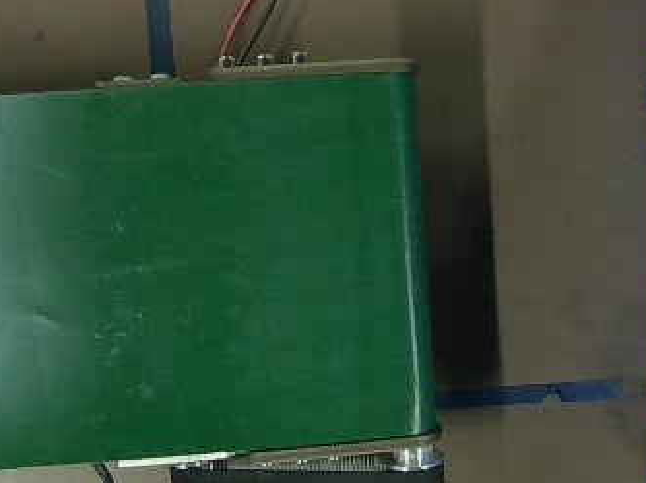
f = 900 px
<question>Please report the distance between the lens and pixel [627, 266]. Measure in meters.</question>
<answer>0.434</answer>
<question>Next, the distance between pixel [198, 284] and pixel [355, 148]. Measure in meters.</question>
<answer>0.084</answer>
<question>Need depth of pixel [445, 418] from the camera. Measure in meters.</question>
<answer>0.444</answer>
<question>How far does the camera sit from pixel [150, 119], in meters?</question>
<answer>0.369</answer>
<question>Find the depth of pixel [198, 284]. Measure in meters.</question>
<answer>0.373</answer>
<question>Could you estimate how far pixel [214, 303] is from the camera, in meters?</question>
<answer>0.374</answer>
